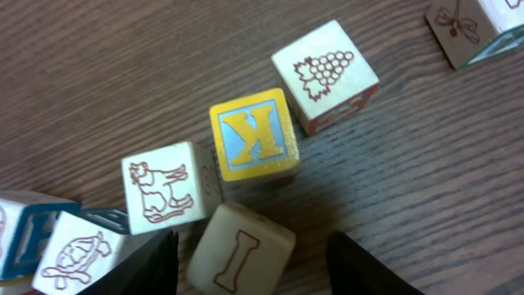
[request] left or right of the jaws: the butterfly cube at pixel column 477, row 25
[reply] right
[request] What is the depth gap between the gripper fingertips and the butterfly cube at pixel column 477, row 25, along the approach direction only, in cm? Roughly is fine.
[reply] 4 centimetres
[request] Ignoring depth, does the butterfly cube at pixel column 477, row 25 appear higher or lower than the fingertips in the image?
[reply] higher
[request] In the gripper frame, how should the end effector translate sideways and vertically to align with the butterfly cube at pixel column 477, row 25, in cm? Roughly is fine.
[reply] 8 centimetres to the right and 7 centimetres up
